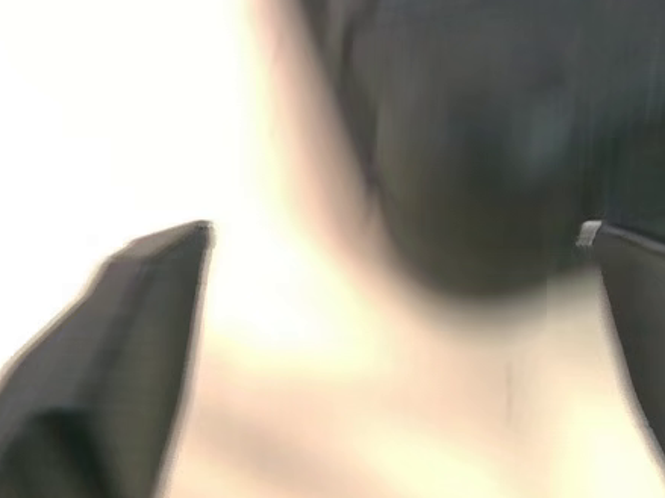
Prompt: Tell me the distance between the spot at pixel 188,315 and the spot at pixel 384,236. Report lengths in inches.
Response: 3in

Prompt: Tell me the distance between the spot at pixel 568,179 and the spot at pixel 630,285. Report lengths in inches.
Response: 1in

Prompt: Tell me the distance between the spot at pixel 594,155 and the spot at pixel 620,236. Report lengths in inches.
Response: 1in

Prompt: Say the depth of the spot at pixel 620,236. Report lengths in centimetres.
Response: 9cm

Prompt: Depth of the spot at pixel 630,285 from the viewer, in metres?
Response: 0.09m

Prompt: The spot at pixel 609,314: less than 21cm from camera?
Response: yes

